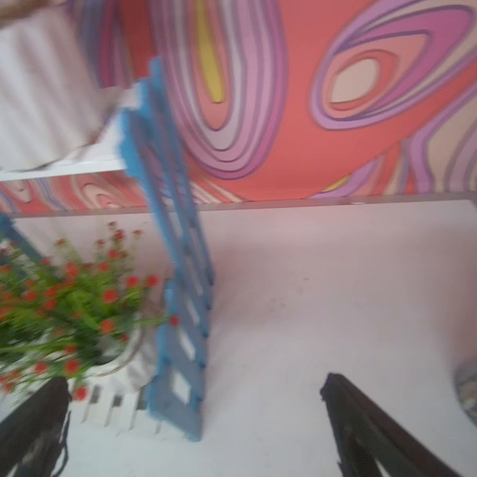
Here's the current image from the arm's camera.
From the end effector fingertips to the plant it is 24.7 centimetres.
